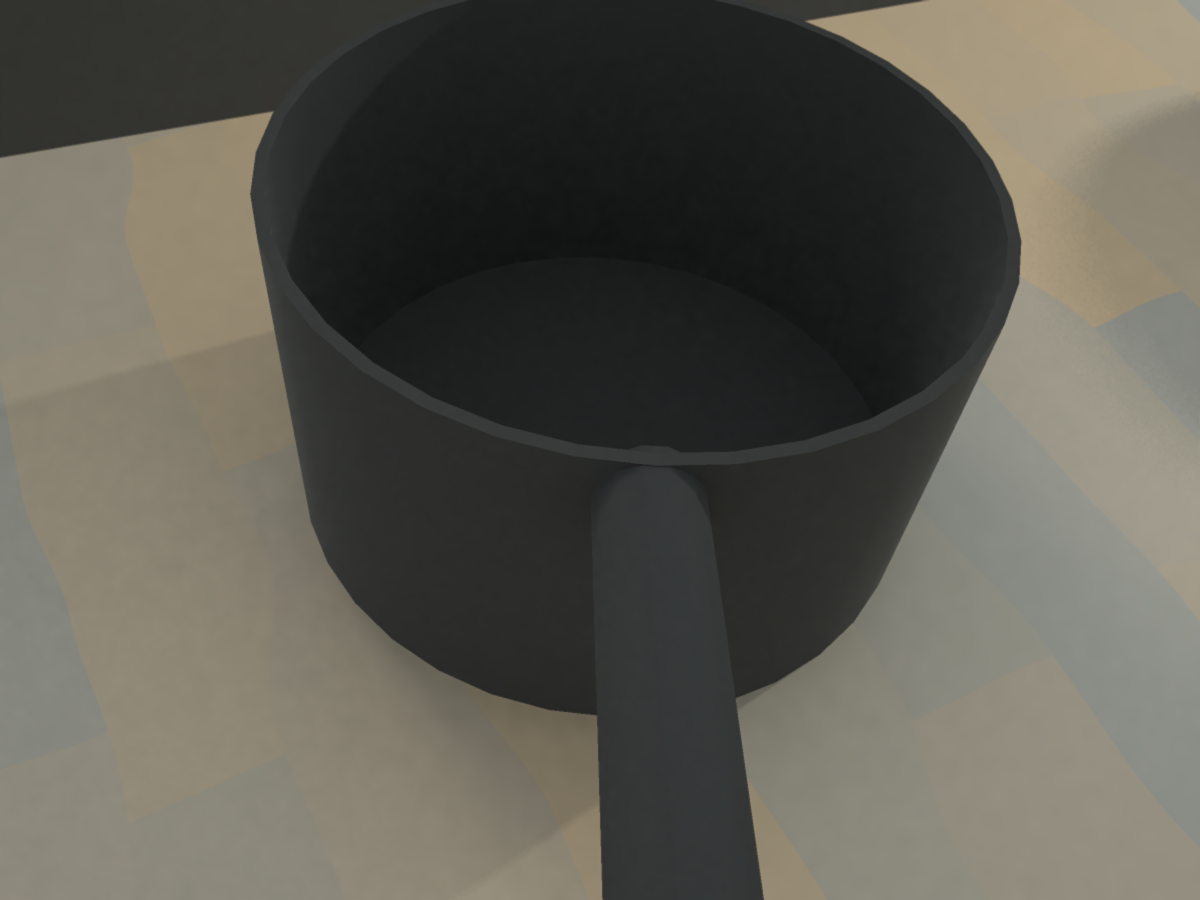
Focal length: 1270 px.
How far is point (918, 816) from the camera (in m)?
0.290
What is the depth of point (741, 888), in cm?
16.3
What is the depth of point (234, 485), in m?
0.336
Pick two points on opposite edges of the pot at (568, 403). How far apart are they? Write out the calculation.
Real size ≈ 15.3 cm
Endpoints: (264, 276), (898, 541)
Size in pixels = √((898 − 264)² + (541 − 276)²) = 687 px
